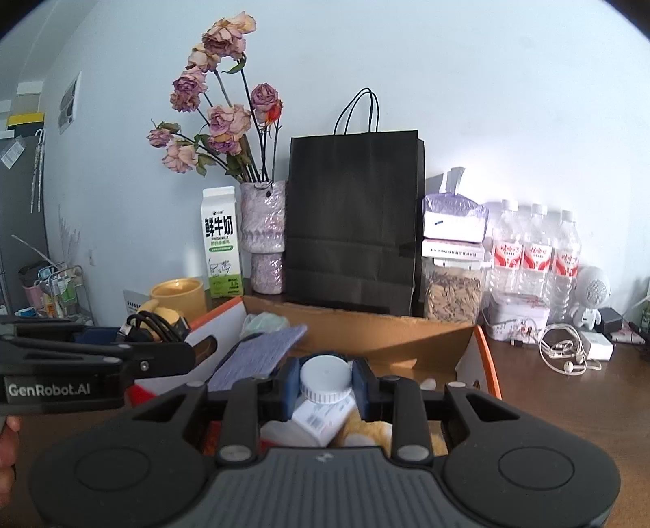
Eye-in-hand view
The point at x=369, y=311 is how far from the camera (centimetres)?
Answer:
roughly 55.0 centimetres
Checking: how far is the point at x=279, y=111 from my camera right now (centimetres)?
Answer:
roughly 40.7 centimetres
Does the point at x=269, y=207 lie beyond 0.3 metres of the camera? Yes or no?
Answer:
yes
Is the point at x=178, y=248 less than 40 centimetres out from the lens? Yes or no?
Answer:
no
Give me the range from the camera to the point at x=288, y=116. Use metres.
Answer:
roughly 0.607 metres
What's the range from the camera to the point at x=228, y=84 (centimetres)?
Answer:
roughly 63.5 centimetres
